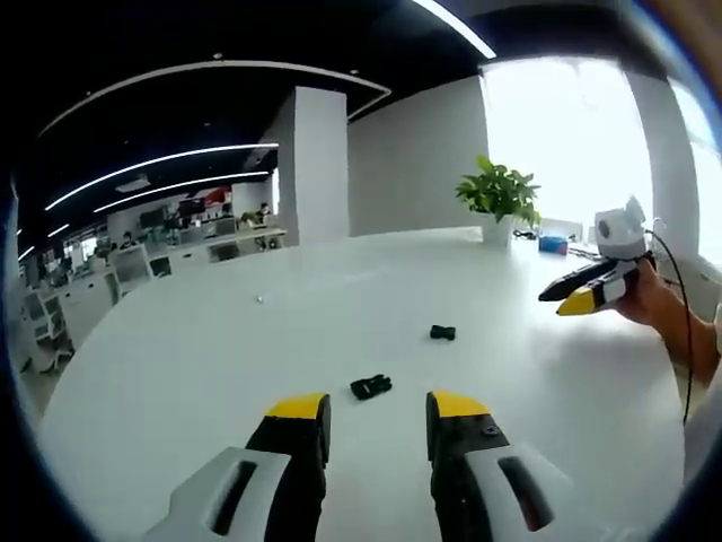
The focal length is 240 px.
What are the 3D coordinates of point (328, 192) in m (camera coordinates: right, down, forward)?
(-0.484, -1.044, 2.569)

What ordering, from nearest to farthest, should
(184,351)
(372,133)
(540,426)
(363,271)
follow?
(540,426)
(184,351)
(363,271)
(372,133)

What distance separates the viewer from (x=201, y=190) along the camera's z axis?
13.635 feet

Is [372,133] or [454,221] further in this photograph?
[372,133]

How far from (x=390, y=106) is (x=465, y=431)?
134.27 inches

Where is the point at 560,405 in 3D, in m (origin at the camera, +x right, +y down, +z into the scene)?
(0.158, 0.102, 0.133)

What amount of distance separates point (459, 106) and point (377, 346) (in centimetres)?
267.4

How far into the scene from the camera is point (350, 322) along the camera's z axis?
31.1 centimetres

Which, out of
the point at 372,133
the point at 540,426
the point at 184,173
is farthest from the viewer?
the point at 184,173

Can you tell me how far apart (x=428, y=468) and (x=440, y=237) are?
103.4 centimetres

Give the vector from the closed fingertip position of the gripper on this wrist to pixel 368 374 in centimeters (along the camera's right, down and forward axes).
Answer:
(0.0, 3.3, 8.6)

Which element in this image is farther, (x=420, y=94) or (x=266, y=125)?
(x=266, y=125)

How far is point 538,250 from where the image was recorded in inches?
30.30

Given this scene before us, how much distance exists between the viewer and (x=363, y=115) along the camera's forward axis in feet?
9.527

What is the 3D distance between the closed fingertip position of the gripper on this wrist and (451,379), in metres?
0.107

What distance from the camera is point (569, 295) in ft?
0.809

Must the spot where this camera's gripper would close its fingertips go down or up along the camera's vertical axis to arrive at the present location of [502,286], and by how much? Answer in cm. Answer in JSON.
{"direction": "up", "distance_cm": 4.6}

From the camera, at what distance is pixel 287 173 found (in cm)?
244.4

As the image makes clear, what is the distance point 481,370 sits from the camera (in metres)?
0.200

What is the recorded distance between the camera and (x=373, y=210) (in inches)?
128.52

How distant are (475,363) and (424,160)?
2697 mm

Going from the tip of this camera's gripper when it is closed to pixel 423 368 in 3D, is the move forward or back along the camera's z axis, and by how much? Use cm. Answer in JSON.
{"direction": "forward", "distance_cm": 8.8}

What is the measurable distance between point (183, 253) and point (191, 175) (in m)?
3.889

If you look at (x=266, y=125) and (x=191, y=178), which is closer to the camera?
(x=266, y=125)

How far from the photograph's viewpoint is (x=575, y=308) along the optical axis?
193mm

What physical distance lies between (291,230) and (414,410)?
2783 mm

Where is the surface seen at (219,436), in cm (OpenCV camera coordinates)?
(-11.6, 11.6, 12.7)
